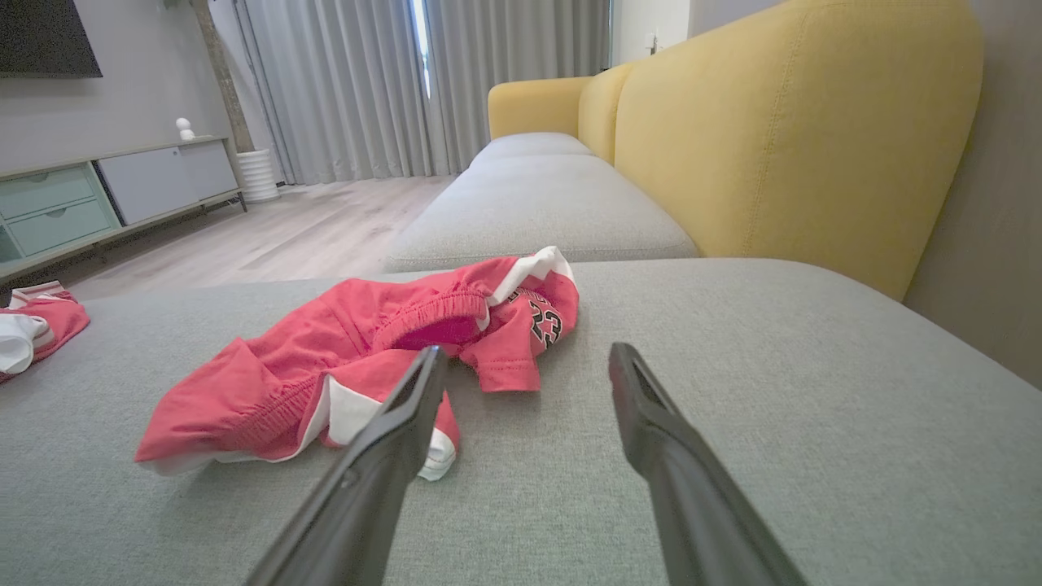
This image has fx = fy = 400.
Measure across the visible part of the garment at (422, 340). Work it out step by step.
Real size: about 27.8 cm
Edges: (152, 416), (577, 297)
Size in pixels = sqrt((577 - 152)^2 + (416 - 297)^2) = 441 px
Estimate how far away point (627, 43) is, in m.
2.545
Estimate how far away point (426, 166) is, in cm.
360.8
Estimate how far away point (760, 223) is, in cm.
59.8
